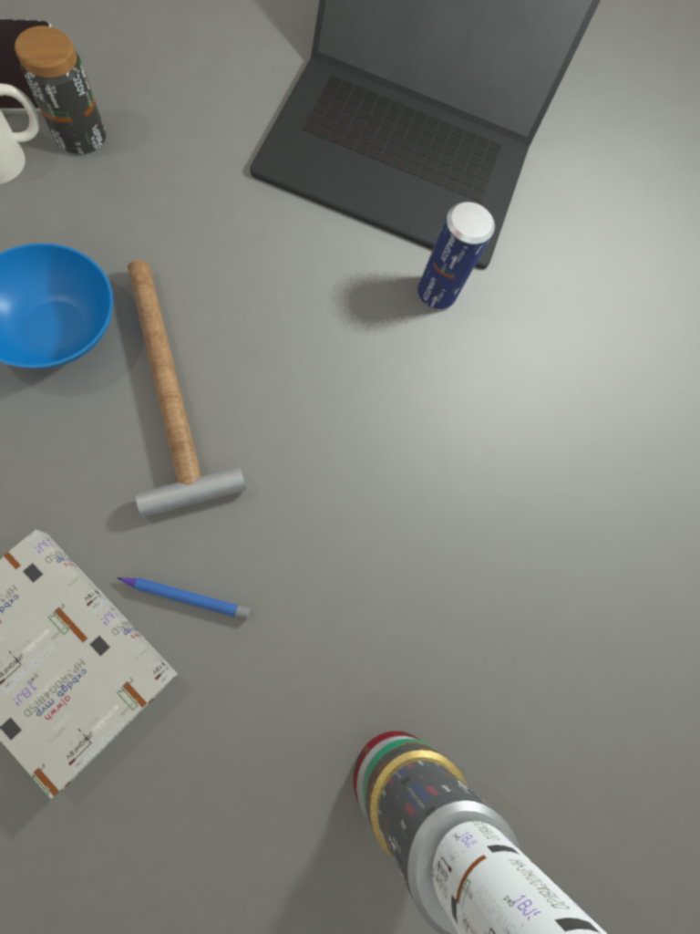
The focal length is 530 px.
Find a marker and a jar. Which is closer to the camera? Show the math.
Marker: pixel (187, 597), depth ≈ 53.9 cm
Jar: pixel (60, 88), depth ≈ 59.3 cm
Comparison: 53.9 < 59.3
Closer: marker
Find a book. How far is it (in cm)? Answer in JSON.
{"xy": [66, 664], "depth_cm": 49.4}
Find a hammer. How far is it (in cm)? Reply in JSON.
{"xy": [172, 413], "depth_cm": 57.6}
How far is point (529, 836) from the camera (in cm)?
53.0
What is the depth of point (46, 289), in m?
0.614
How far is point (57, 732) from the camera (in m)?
0.478
